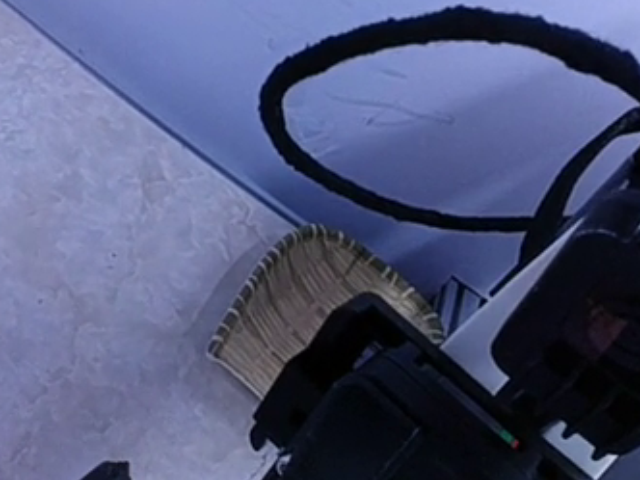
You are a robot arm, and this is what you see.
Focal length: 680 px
What distance separates pixel (128, 133) from the camera?

around 606mm

From this vantage point, how far off is pixel (438, 461)?

around 142mm

For this image, is the camera closer to pixel (434, 116) or not, when compared with pixel (268, 365)?

no

please estimate depth for pixel (22, 49)

around 597mm

What's the z-distance of pixel (162, 74) from the camera?

around 707mm

What's the camera depth reading for pixel (313, 12)?

around 624mm

Now find how far pixel (268, 365) is from pixel (313, 12).

around 336mm

